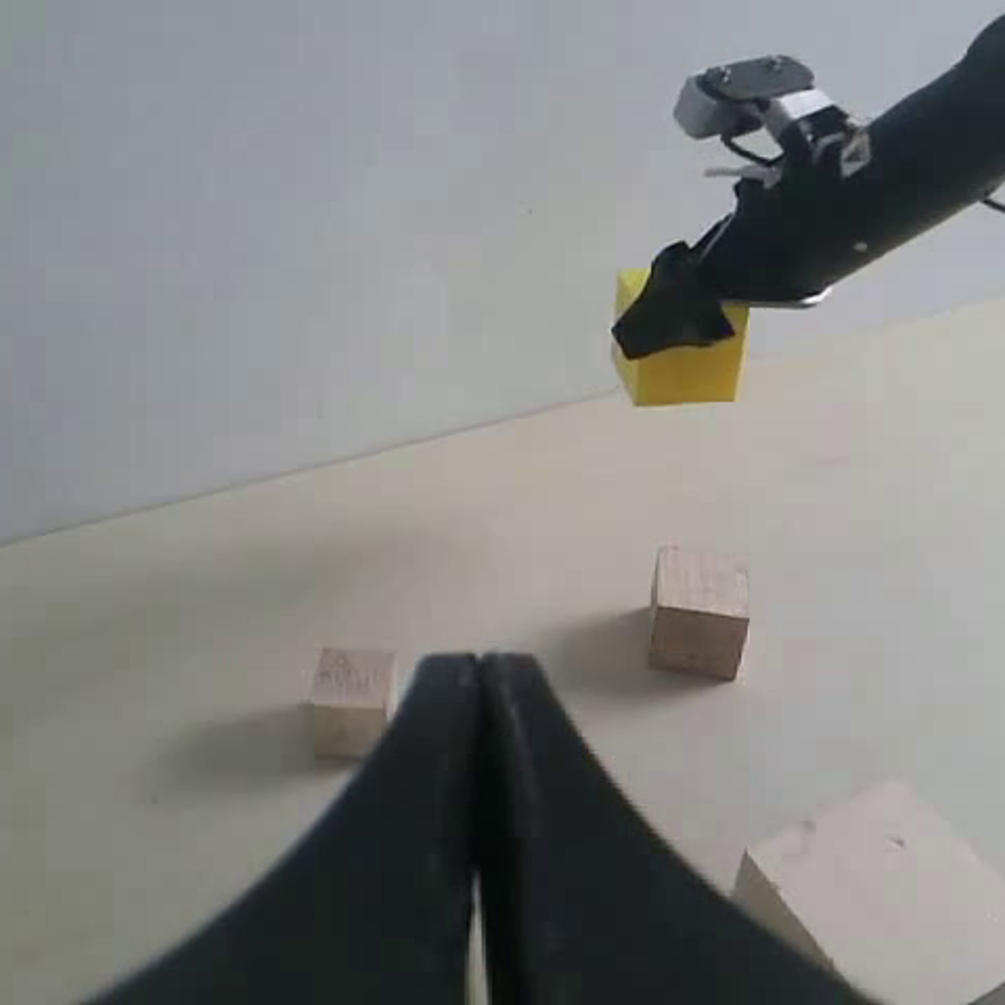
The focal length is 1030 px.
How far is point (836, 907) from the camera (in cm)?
38.1
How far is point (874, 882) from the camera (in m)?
0.39
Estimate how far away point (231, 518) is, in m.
0.68
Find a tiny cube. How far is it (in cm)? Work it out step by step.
Location: (350, 700)
Opposite edges: (352, 761), (357, 650)
Size in the image = sqrt((357 - 352)^2 + (761 - 650)^2) = 111 px
Physical size ≈ 5.5 cm
Distance = focal length * physical size / size in the image = 1030 * 5.5 / 111 = 51.0 cm
